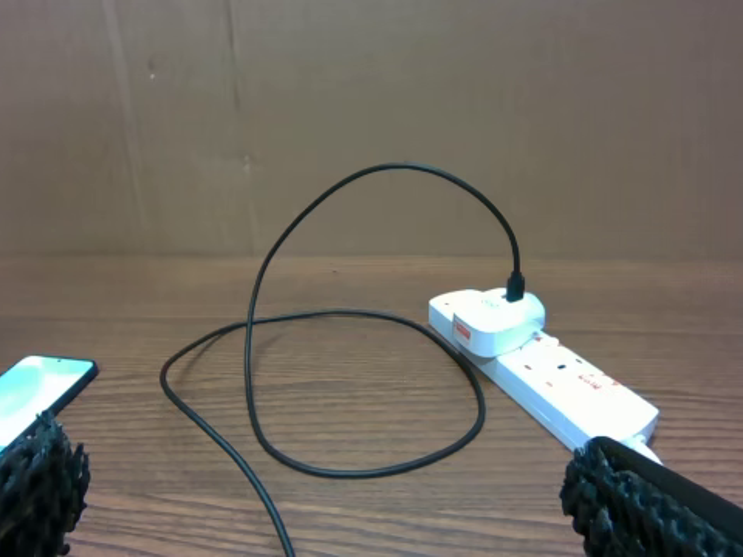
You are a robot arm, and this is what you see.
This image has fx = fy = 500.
The forward distance from the fingertips along the tool axis to the phone is 258 mm.
Seen from the wrist camera, the phone is offset from the fingertips by 243 mm left.
